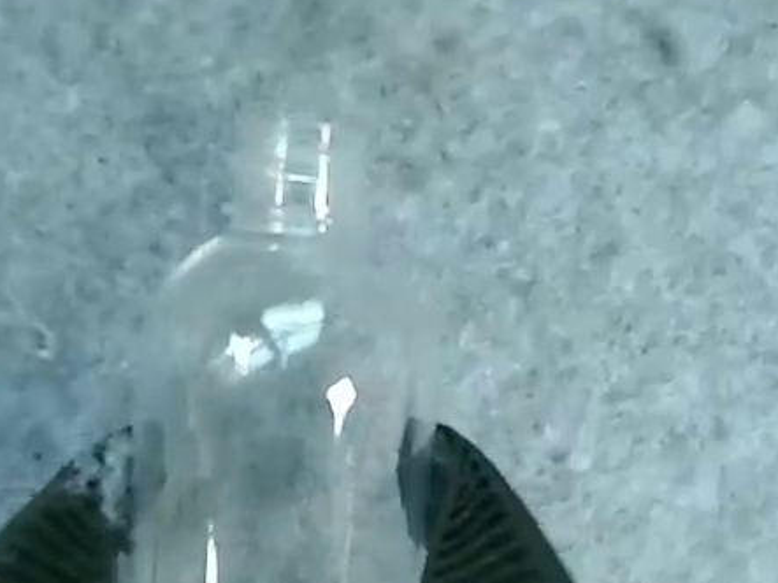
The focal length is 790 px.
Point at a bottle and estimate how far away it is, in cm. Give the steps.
Location: (271, 573)
Opposite edges: (137, 416), (410, 416)
Size in the image = 410 - 137 = 273 px
Real size: about 4.5 cm
Depth = focal length * real size / size in the image = 790 * 4.5 / 273 = 13.0 cm
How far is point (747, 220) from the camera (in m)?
0.152
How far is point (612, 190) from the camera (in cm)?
14.7
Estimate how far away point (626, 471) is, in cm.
15.1
